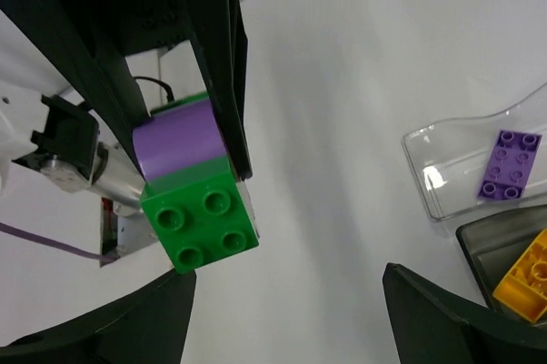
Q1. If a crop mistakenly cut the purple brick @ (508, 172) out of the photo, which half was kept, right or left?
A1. left

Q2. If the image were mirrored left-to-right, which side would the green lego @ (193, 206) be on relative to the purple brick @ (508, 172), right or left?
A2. right

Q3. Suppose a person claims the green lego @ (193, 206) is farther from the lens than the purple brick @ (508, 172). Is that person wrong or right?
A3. wrong

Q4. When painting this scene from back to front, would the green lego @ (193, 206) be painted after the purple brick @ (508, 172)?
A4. yes

